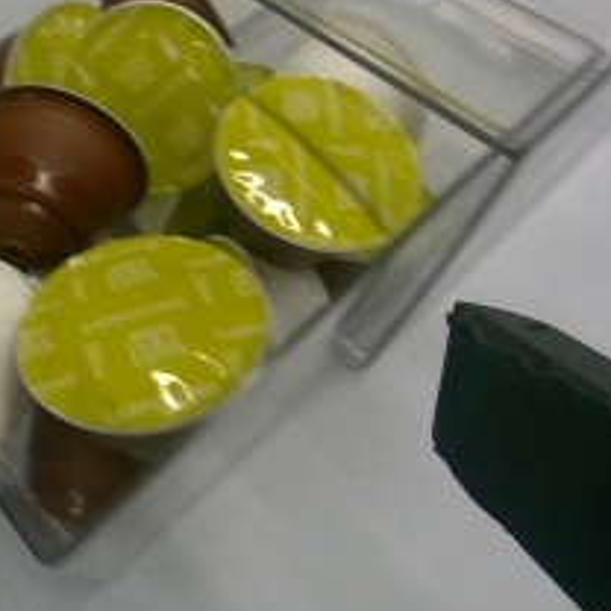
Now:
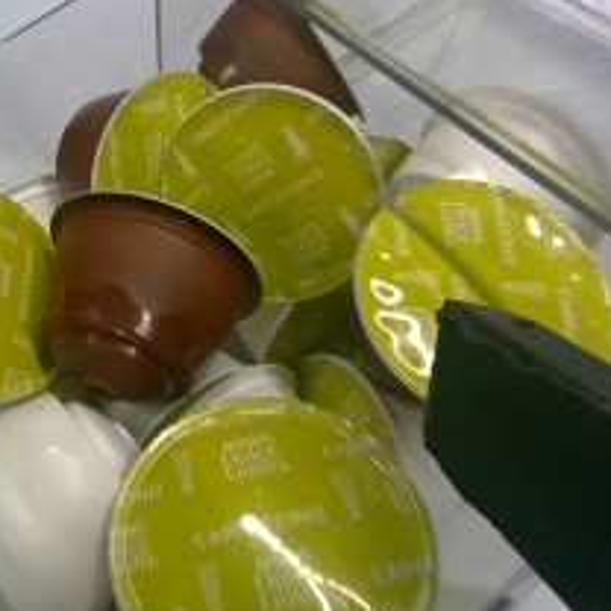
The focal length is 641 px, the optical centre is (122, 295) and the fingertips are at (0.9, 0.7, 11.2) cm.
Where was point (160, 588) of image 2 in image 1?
[56, 364]
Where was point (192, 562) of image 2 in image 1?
[81, 343]
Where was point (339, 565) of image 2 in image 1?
[193, 332]
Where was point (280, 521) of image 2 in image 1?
[150, 310]
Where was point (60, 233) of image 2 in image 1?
out of view
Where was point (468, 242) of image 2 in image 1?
[305, 118]
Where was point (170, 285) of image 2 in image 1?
[68, 155]
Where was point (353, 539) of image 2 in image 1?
[206, 316]
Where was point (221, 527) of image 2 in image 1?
[105, 318]
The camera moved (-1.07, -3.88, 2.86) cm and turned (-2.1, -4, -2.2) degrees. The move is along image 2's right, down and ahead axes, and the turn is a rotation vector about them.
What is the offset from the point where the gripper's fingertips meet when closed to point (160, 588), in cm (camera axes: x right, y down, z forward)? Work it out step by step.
In image 1: (56, 364)
Lens distortion: small
Without the rotation = (56, 364) rotated by (2.1, 4, 2.2) degrees = (99, 338)
Shift in y = 338 - 588 = -250 px
Pixels from centre = 338 - 295 = 43 px
Depth = (focal length * move down - pixels from centre * move ahead) / shift = (641 * (-3.88) - 43 * 2.86) / (-250) = (-2487.08 - 122.98) / (-250) = -2610.06 / (-250) = 10.4 cm
Right of the camera = (x - centre x) * depth / focal length = (160 - 122) * 10.4 / 641 = 0.6 cm
Down from the camera = (y - centre y) * depth / focal length = (588 - 295) * 10.4 / 641 = 4.8 cm
Offset = (right, down, depth) - fingertips = (0.6, 4.8, 10.4) - (0.9, 0.7, 11.2) = (-0.3, 4.1, -0.8) cm
Between the fingers? no
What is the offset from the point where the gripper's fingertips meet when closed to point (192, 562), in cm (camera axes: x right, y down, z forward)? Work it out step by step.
In image 1: (81, 343)
Lens distortion: small
Without the rotation = (81, 343) rotated by (2.1, 4, 2.2) degrees = (124, 319)
Shift in y = 319 - 562 = -243 px
Pixels from centre = 319 - 295 = 24 px
Depth = (focal length * move down - pixels from centre * move ahead) / shift = (641 * (-3.88) - 24 * 2.86) / (-243) = (-2487.08 - 68.64) / (-243) = -2555.72 / (-243) = 10.5 cm
Right of the camera = (x - centre x) * depth / focal length = (192 - 122) * 10.5 / 641 = 1.1 cm
Down from the camera = (y - centre y) * depth / focal length = (562 - 295) * 10.5 / 641 = 4.4 cm
Offset = (right, down, depth) - fingertips = (1.1, 4.4, 10.5) - (0.9, 0.7, 11.2) = (0.2, 3.7, -0.7) cm
Between the fingers? no
